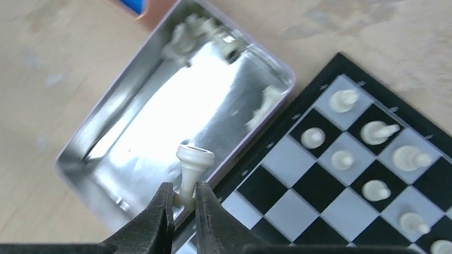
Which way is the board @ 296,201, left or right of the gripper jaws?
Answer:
right
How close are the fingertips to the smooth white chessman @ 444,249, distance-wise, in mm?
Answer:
217 mm
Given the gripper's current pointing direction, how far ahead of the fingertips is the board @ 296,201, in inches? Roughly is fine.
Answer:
2 in
